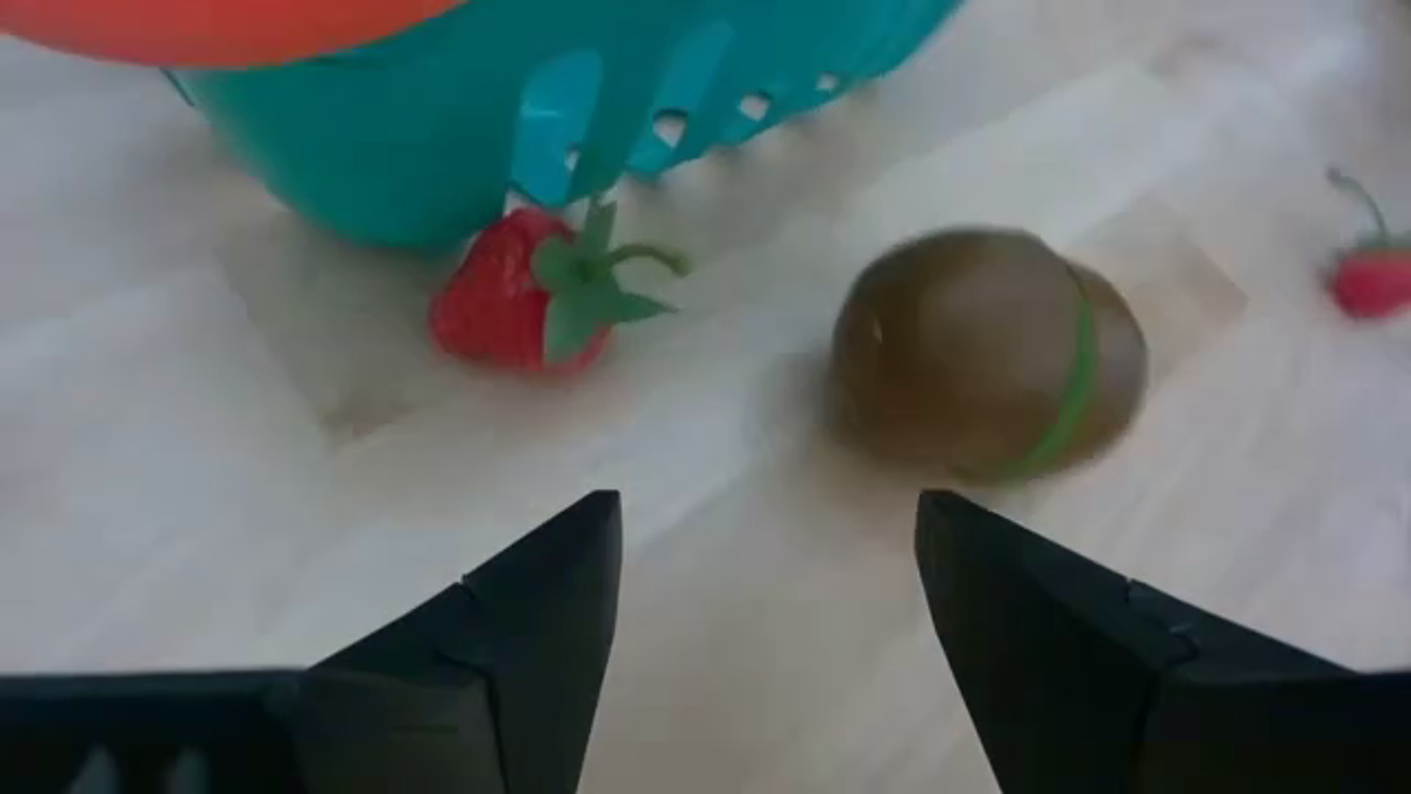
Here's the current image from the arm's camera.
If the teal tupperware located at (444,133) swapped spots with whatever lies at the centre of the frame, would the teal tupperware located at (444,133) head right or left?
right
If you covered the half of the photo that doesn't show the brown oval kiwi located at (986,356), which half would stay visible, right or left?
right
After swapping the positions of the teal tupperware located at (444,133) and the brown oval kiwi located at (986,356) in an editor, which side of the teal tupperware located at (444,133) is the brown oval kiwi located at (986,356) on, left or right?
left
